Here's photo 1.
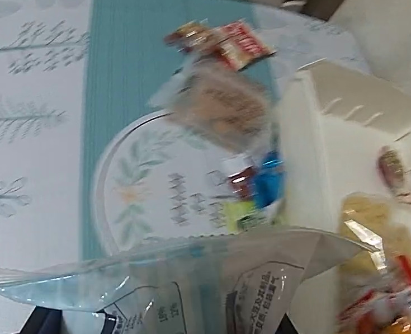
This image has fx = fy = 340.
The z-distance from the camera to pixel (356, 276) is 30.9 centimetres.
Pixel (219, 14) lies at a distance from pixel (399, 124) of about 30.8 centimetres.
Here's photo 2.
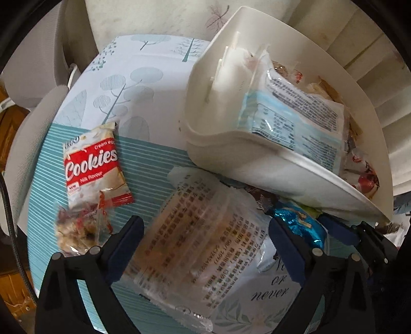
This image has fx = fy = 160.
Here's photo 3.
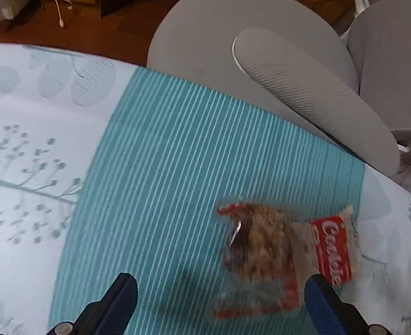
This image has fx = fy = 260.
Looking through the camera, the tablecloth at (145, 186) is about 17.4 centimetres away.
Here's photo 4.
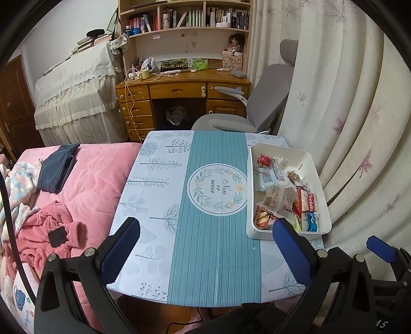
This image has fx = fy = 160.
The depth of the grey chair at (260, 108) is 83.7 centimetres.
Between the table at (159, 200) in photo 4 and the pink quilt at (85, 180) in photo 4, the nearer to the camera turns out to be the table.
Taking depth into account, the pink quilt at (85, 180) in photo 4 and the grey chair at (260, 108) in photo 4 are 106.3 centimetres apart.
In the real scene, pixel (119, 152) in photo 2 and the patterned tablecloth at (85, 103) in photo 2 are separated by 8.6 centimetres, point to point.
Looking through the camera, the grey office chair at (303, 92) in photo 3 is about 20.9 centimetres away.
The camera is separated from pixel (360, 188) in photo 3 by 22.4 centimetres.
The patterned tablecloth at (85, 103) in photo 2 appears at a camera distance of 13.0 centimetres.
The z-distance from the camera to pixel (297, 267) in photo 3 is 17.8 centimetres.
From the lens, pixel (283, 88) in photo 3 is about 20.8 centimetres away.
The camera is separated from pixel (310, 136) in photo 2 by 13.2 centimetres.
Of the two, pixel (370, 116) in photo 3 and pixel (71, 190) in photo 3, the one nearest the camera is pixel (71, 190) in photo 3.
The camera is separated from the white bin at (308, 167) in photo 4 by 49.4 centimetres.
